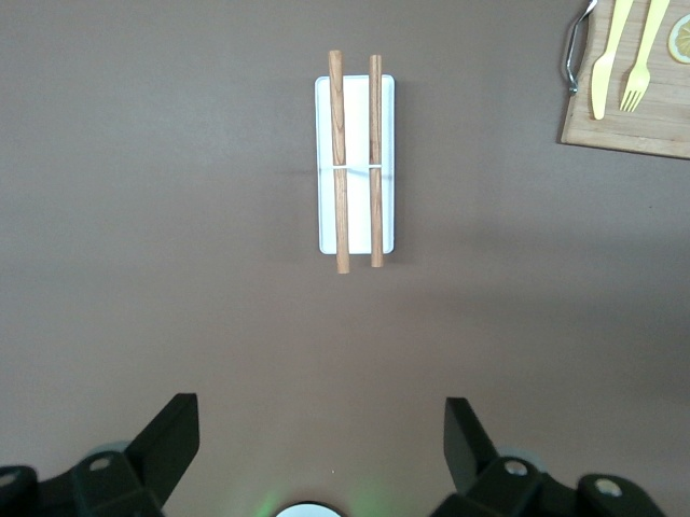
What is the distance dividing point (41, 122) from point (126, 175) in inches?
5.40

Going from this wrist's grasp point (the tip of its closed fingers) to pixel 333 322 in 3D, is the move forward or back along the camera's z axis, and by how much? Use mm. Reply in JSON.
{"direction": "forward", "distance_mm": 471}

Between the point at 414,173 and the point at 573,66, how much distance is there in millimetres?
245

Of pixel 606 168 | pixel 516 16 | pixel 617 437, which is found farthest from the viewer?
pixel 617 437

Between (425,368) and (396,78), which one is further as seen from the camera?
(425,368)

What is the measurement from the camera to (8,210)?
0.617 m

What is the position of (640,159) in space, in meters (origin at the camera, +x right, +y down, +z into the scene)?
(0.402, -0.142, 0.569)

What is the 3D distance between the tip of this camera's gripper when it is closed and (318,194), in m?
0.457

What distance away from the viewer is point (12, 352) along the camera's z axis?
0.665 meters

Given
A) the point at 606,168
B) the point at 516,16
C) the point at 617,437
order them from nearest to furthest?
the point at 516,16, the point at 606,168, the point at 617,437

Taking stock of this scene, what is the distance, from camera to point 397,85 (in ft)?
1.842

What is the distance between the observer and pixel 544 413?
65.2cm

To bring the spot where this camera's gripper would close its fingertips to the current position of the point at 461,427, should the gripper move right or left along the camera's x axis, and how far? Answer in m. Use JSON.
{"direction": "right", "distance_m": 0.045}

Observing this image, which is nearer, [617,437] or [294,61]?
[294,61]

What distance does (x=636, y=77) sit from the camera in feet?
1.732

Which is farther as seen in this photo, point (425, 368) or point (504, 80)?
point (425, 368)

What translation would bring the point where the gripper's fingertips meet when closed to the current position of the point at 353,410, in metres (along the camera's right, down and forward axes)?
(0.018, 0.173, 0.500)

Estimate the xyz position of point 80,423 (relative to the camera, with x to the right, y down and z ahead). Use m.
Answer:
(-0.445, 0.267, 0.688)

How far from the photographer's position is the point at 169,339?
2.134 feet

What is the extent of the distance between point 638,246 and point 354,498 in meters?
0.594

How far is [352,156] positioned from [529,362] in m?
0.409

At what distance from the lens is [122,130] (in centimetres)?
58.7

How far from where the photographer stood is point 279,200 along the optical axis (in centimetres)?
60.0

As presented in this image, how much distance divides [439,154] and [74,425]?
72.7 centimetres

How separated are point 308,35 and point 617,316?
0.596 metres

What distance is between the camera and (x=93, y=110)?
1.911ft

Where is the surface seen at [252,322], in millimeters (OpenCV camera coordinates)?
(-146, 91, 640)
